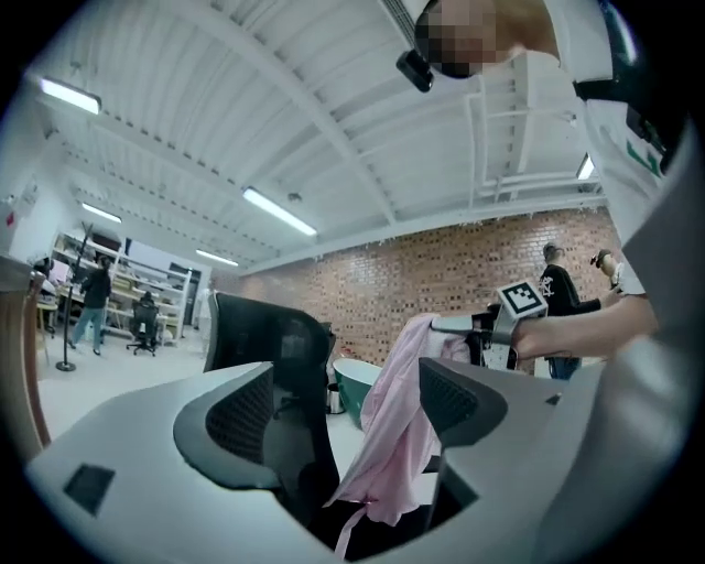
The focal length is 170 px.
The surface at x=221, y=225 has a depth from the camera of 317cm.
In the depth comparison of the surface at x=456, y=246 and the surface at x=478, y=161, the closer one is the surface at x=478, y=161.
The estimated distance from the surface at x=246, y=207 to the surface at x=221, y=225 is 126cm.
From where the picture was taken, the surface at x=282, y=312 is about 37cm away.
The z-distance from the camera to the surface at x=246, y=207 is 255cm.
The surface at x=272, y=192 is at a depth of 231cm.
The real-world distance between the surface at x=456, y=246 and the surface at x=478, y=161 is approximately 110cm.
